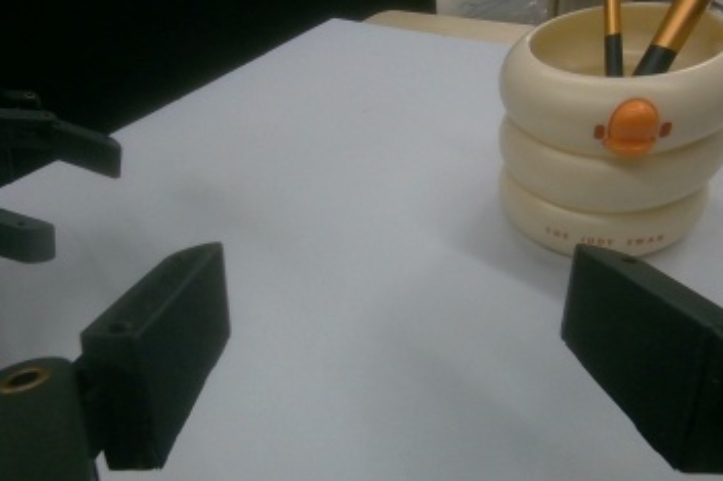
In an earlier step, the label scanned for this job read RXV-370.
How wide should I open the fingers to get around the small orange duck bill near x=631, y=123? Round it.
2 centimeters
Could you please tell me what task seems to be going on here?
Possibly handling the brush holder
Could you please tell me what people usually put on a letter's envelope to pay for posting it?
A postage stamp
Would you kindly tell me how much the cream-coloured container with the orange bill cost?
I'm sorry, but I can't tell its price from the photo.
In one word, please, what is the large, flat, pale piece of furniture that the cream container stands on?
Table
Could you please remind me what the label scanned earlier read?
The label scanned earlier read RXV-370.
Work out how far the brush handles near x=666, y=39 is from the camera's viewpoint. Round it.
20 centimeters
